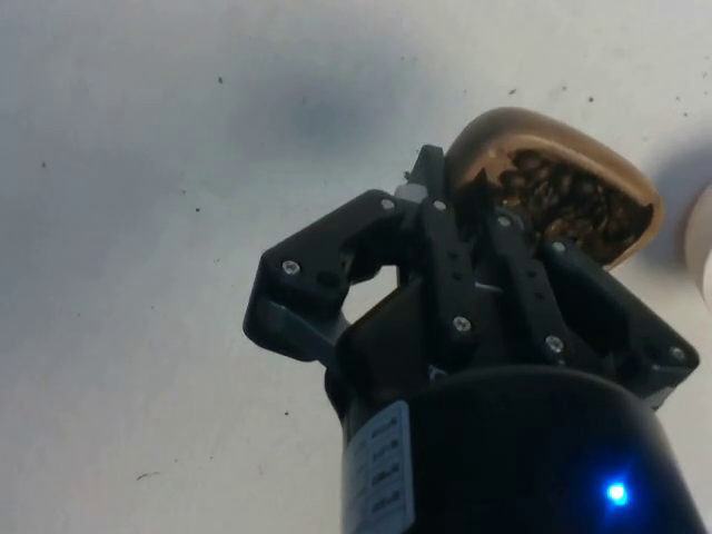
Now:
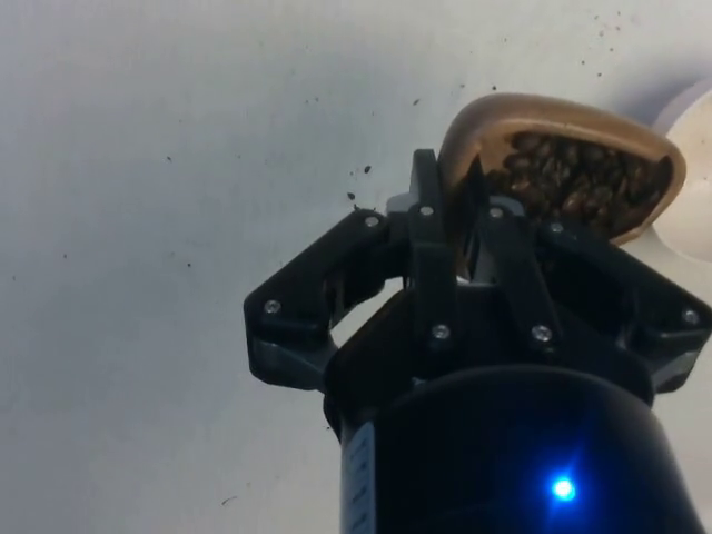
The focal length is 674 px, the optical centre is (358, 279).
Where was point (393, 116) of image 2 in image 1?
[484, 100]
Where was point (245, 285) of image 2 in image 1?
[255, 246]
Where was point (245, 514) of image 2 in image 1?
[162, 492]
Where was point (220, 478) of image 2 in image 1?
[147, 452]
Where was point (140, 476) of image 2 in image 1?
[50, 438]
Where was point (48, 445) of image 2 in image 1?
out of view
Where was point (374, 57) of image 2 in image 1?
[491, 30]
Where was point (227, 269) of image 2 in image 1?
[241, 224]
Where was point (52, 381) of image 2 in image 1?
out of view
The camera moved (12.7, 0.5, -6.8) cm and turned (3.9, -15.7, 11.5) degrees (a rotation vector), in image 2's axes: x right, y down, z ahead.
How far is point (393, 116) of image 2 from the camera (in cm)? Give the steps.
Match in image 1: (484, 100)
Lens distortion: small
Corrected for the turn = (484, 100) rotated by (-3.9, 15.7, -11.5) degrees = (647, 93)
Disparity in x = 647 − 393 = 254 px
Pixels from centre = 647 − 358 = 289 px
Depth = (focal length × move right − pixels from centre × move ahead) / disparity = (674 × 12.7 − 289 × (-6.8)) / 254 = (8559.8 − (-1965.2)) / 254 = 10525 / 254 = 41.4 cm
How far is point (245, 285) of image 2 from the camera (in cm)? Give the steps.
Match in image 1: (255, 246)
Lens distortion: small
Corrected for the turn = (255, 246) rotated by (-3.9, 15.7, -11.5) degrees = (440, 294)
Disparity in x = 440 − 245 = 195 px
Pixels from centre = 440 − 358 = 82 px
Depth = (focal length × move right − pixels from centre × move ahead) / disparity = (674 × 12.7 − 82 × (-6.8)) / 195 = (8559.8 − (-557.6)) / 195 = 9117.4 / 195 = 46.8 cm
